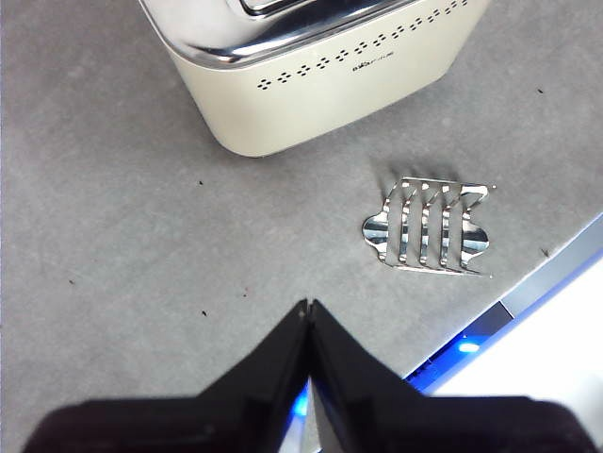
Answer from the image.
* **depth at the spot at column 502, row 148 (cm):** 42.4
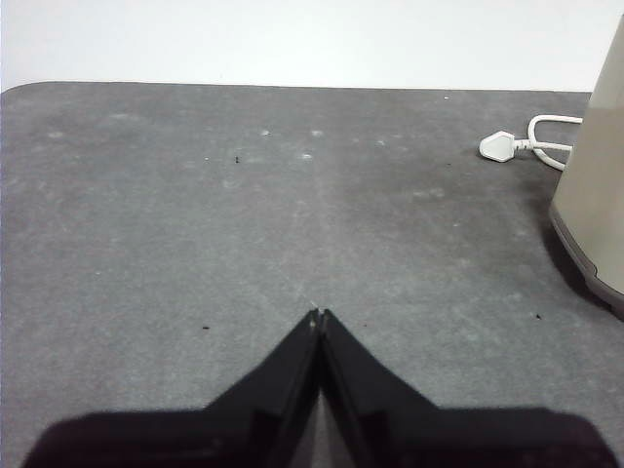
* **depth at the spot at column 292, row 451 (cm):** 8.4
